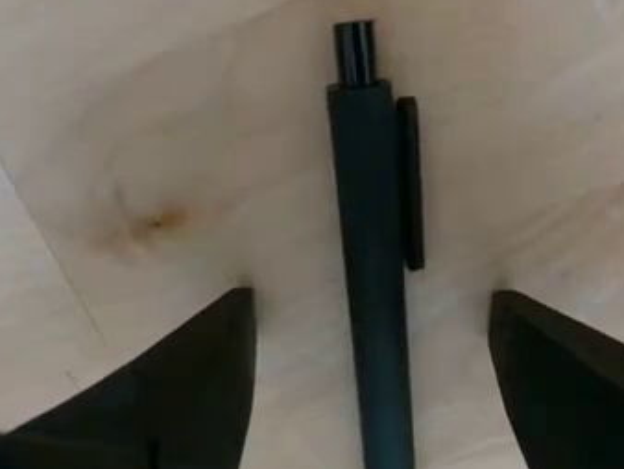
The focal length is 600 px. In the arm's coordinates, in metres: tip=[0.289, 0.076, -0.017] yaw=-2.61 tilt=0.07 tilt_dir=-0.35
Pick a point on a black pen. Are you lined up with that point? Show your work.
Black pen: pixel (370, 244)
Where the gripper would land: (371, 311)
Gap right in the picture ≈ -0.001 m
Gap up in the picture ≈ 0.016 m
Picture right, in the arm's axes = (cos(yaw), sin(yaw)) = (cos(-2.61), sin(-2.61)) = (-0.862, -0.507)
Picture up, in the arm's axes = (-sin(yaw), cos(yaw)) = (0.507, -0.862)
Move = gap right × picture right + gap up × picture up = -0.001 × (-0.862, -0.507) + 0.016 × (0.507, -0.862) = (0.009, -0.013) m
Target = tip + move = (0.289, 0.076) + (0.009, -0.013) = (0.298, 0.063) m
Length of the move = √(0.009² + (-0.013)²) = 0.016 m
Lined up (within 0.02 m)? 0.016 < 0.02, so yes
